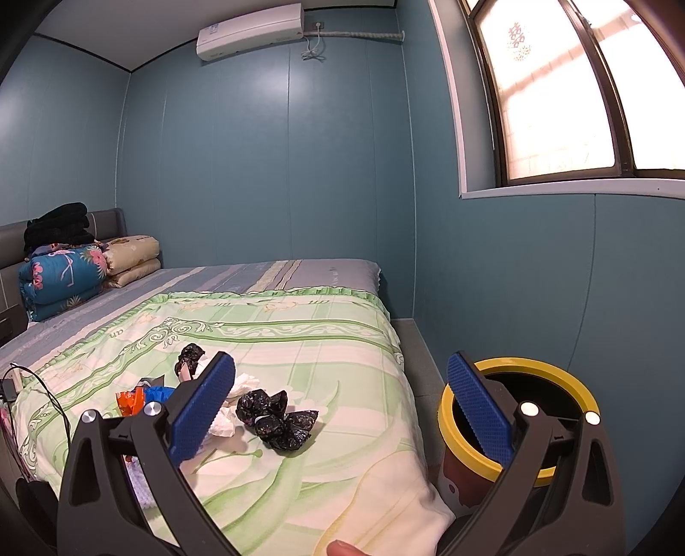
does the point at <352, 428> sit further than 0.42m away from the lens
No.
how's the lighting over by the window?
it's very bright there, with the glass looking washed out to nearly white.
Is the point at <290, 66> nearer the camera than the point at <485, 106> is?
No.
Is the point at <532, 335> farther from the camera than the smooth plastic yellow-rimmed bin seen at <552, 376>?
Yes.
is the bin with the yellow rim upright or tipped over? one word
upright
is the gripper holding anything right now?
no, its jaws are wide apart with nothing held between them.
